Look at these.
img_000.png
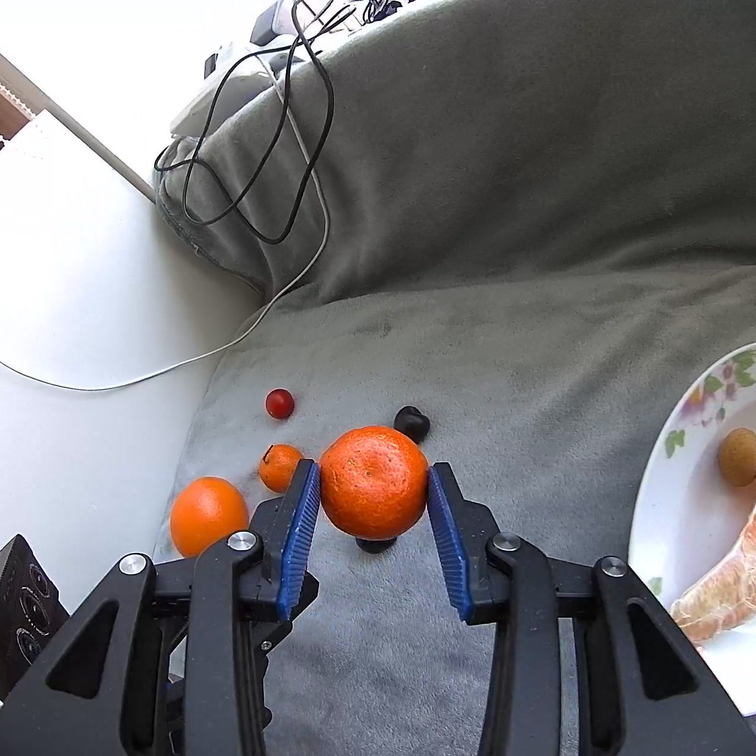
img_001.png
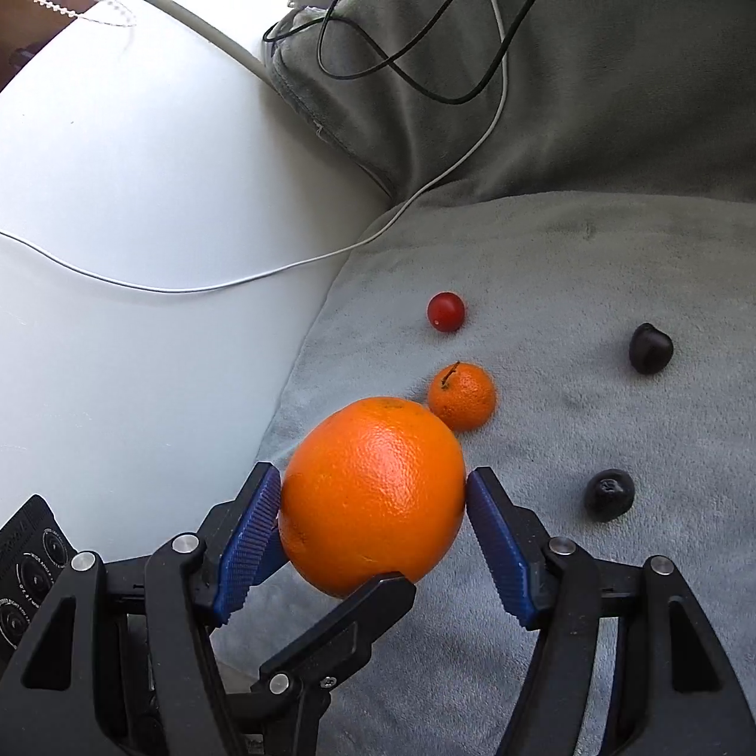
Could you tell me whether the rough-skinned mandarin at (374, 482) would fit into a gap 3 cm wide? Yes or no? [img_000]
no
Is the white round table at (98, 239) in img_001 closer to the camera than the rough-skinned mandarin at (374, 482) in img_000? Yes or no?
no
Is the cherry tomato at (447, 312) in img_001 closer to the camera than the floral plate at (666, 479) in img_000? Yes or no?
no
